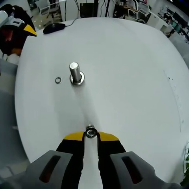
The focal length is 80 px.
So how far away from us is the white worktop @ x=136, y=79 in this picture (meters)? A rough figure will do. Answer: 0.23
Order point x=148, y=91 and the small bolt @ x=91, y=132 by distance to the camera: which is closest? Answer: small bolt @ x=91, y=132
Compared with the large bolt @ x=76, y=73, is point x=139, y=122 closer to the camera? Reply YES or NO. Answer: NO
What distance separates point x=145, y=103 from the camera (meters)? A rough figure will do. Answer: 0.21
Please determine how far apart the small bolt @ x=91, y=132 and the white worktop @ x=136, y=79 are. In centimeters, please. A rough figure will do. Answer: 20
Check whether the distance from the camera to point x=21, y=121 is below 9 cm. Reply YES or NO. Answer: NO
